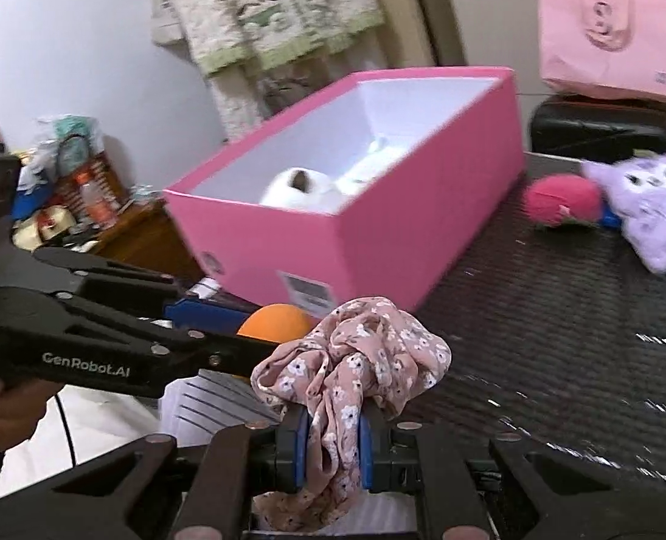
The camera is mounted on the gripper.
Find the distance between the purple plush at (654, 207) and the point at (304, 289). -> 0.258 m.
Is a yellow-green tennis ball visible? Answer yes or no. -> No.
Where in the image do you see the pink floral scrunchie, and how far from the camera (in m)? -> (356, 353), 0.135 m
At which pixel can you see a ball, and how far away, in m? -> (563, 201), 0.324 m
box visible? Answer yes or no. -> Yes.
